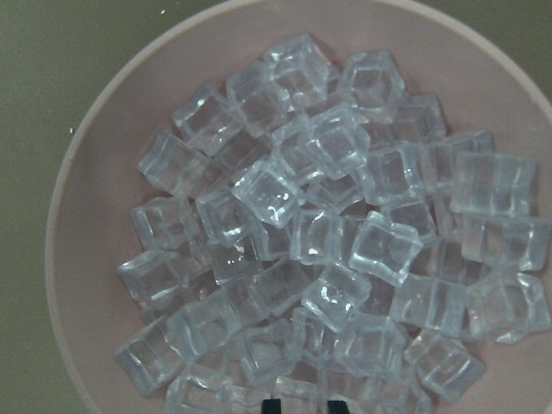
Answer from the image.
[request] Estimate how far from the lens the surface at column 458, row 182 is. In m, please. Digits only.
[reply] 0.162
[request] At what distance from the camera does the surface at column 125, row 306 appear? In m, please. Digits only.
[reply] 0.183
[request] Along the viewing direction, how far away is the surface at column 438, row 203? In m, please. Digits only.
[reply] 0.179
